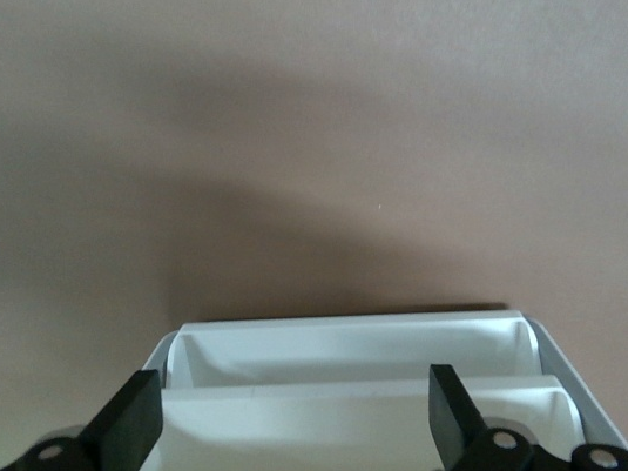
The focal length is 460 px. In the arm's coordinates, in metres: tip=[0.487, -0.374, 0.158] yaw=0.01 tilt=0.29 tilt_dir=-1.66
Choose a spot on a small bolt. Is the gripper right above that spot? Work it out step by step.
Small bolt: pixel (600, 457)
Going straight down, the gripper lands at: (317, 207)
Gap right in the image ≈ 0.070 m
Gap up in the image ≈ 0.033 m (measured in the arm's xy plane; from this camera angle, the point appears below the landing spot)
Image right, in the arm's axes = (cos(yaw), sin(yaw)) = (cos(0.01), sin(0.01)) = (1.000, 0.010)
Image up, in the arm's axes = (-sin(yaw), cos(yaw)) = (-0.010, 1.000)
Move = gap right × image right + gap up × image up = 0.070 × (1.000, 0.010) + 0.033 × (-0.010, 1.000) = (0.070, 0.034) m
Target = tip + move = (0.487, -0.374) + (0.070, 0.034) = (0.557, -0.340) m
Distance to move = √(0.070² + 0.034²) = 0.078 m
Lined up (within 0.02 m)? 0.078 ≥ 0.02, so no
